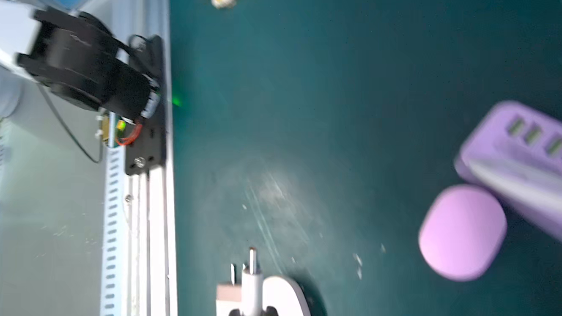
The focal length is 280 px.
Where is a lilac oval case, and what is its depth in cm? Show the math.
Location: (462, 232)
Endpoints: (441, 275), (483, 189)
Size in pixels = √((483 − 441)² + (275 − 189)²) = 96 px
Physical size ≈ 6.1 cm
Depth = focal length × physical size / size in pixels = 280 × 6.1 / 96 = 17.8 cm
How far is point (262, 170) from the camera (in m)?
0.307
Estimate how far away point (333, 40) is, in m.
0.302
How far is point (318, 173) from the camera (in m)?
0.276
